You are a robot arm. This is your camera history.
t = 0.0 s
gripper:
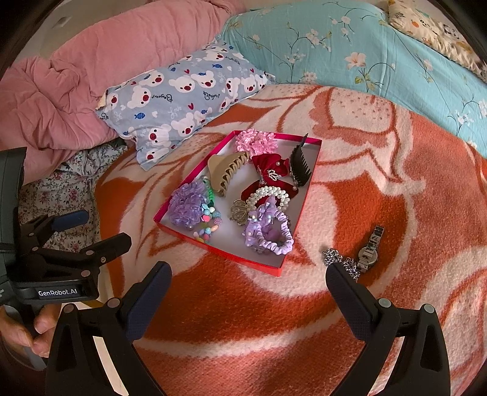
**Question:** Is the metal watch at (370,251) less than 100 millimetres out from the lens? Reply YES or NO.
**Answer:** NO

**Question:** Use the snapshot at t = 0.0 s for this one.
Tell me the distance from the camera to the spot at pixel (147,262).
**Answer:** roughly 256 millimetres

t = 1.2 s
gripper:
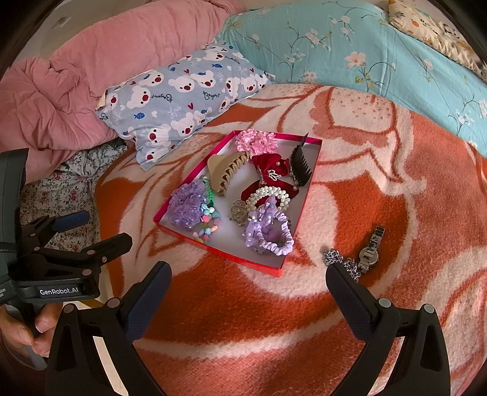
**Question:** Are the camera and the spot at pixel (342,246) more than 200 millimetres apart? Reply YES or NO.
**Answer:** YES

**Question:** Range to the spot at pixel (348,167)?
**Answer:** roughly 319 millimetres

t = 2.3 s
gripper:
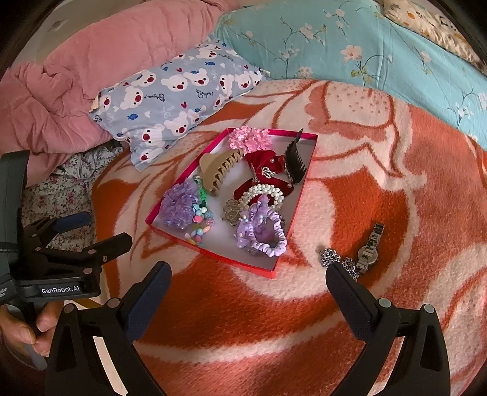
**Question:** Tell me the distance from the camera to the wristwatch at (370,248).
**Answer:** roughly 208 millimetres

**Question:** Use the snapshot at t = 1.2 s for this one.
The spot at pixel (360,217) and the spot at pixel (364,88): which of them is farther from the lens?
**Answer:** the spot at pixel (364,88)

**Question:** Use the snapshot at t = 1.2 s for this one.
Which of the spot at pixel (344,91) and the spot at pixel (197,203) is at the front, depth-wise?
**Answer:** the spot at pixel (197,203)

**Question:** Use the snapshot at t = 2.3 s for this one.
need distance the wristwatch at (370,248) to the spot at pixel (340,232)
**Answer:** roughly 48 millimetres

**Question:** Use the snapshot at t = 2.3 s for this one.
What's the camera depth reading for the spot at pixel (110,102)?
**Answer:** roughly 351 millimetres

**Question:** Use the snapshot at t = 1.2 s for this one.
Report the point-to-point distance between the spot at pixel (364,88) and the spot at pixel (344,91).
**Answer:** roughly 70 millimetres

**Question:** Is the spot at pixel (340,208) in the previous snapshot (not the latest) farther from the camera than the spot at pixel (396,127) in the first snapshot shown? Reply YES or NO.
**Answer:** NO

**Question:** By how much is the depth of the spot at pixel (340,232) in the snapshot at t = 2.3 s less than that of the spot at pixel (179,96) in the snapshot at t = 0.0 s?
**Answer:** 187 millimetres

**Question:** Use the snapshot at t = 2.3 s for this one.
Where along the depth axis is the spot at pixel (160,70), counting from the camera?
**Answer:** roughly 386 millimetres

